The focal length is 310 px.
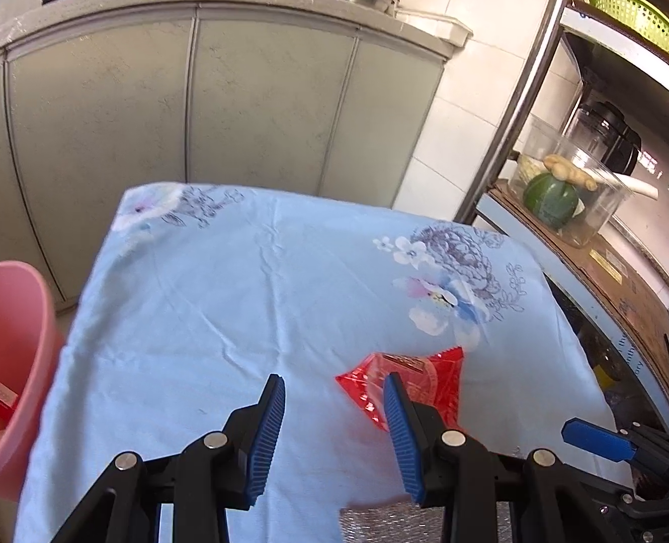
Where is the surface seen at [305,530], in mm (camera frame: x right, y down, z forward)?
(-16, 136, 121)

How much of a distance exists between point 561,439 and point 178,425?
30.6 centimetres

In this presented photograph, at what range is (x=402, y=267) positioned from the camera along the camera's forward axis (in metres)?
0.307

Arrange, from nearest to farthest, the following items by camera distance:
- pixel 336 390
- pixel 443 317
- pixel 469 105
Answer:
pixel 336 390 → pixel 443 317 → pixel 469 105

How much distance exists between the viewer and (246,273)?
0.251 meters

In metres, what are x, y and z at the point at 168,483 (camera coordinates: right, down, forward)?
(-0.045, 0.055, 0.059)

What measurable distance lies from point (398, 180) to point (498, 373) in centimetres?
99.6

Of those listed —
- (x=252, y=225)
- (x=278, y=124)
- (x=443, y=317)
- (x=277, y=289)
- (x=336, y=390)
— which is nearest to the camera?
(x=336, y=390)

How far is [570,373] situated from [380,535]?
0.891 ft

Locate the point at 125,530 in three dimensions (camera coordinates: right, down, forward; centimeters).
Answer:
(-4.4, 5.2, 3.5)

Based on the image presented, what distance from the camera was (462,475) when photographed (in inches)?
2.30

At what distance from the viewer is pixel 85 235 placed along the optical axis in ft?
1.797

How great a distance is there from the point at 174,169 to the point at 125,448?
638 millimetres

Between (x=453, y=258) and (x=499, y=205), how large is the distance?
213 mm

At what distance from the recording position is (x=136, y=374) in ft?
0.533

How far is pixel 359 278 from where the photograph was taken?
27.9 centimetres

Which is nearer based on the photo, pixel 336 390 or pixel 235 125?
pixel 336 390

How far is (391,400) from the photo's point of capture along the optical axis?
4.09 inches

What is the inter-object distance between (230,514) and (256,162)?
0.752 meters

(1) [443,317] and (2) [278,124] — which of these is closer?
(1) [443,317]

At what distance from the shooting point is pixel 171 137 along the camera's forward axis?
1.830ft

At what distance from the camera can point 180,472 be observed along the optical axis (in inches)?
2.26
